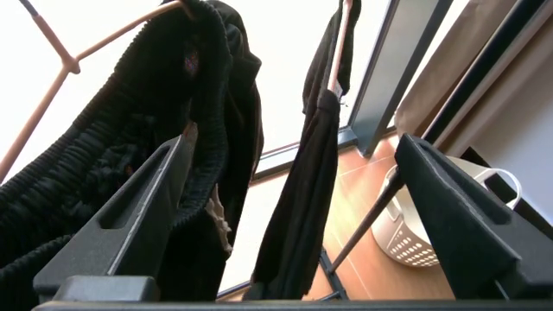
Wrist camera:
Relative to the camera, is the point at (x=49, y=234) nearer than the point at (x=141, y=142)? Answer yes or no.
Yes.

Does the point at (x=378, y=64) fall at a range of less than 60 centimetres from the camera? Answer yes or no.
No.

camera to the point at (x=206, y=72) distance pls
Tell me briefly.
Approximately 23.7 centimetres.

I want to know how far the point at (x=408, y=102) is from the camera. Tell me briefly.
The point at (x=408, y=102) sits about 129.7 centimetres away.

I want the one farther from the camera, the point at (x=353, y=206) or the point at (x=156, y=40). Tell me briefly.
The point at (x=353, y=206), it's more distant.

